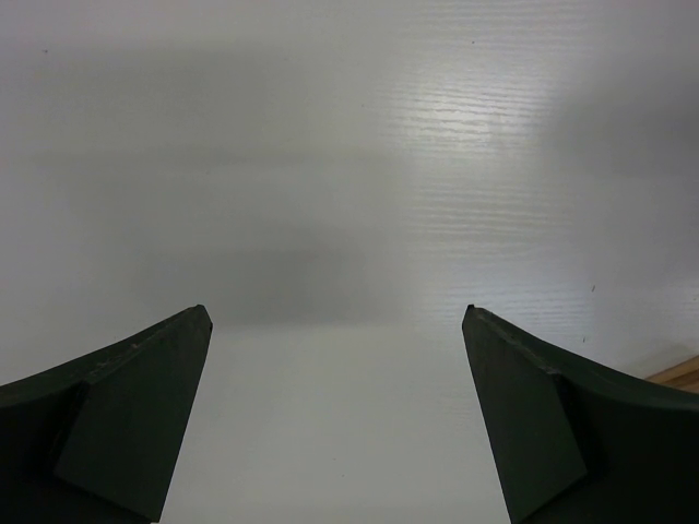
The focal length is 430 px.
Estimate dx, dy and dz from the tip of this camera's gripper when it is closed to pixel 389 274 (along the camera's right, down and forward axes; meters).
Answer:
(0.028, -0.012, 0.101)

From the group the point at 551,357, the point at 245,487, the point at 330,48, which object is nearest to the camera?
the point at 551,357

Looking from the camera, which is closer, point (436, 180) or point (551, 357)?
point (551, 357)

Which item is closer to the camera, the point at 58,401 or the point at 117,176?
the point at 58,401

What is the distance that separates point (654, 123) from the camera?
0.224 metres

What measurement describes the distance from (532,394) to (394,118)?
16.7 cm

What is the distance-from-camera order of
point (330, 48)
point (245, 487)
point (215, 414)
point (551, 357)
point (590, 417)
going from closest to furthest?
point (590, 417) < point (551, 357) < point (330, 48) < point (215, 414) < point (245, 487)

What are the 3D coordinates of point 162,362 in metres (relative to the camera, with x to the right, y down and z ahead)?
(-0.050, 0.026, 0.112)

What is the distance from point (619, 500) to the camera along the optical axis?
6.6cm

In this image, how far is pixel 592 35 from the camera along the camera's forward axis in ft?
0.690

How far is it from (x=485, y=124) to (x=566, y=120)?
4.3 cm

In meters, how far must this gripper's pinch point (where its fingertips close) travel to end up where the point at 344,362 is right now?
0.129

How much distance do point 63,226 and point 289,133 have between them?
0.456 ft

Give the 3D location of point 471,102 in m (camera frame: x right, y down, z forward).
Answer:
(0.061, -0.083, 0.220)

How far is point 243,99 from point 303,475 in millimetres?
248

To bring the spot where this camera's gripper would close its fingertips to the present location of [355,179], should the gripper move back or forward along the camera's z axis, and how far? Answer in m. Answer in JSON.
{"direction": "forward", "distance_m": 0.083}

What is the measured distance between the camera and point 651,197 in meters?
0.237

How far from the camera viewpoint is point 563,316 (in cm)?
26.1

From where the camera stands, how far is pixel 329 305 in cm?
25.7

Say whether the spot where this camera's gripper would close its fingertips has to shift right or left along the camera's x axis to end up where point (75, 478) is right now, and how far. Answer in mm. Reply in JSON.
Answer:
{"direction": "left", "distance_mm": 44}

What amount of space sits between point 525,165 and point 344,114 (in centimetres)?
10.1

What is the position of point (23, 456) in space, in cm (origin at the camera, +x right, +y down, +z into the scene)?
(-5.1, 3.0, 6.6)

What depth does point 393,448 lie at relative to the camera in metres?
0.293

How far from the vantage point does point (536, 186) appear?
0.234 m

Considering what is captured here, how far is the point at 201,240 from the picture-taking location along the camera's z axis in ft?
0.796

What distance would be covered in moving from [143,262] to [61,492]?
19.0 centimetres

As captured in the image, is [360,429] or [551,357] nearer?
[551,357]
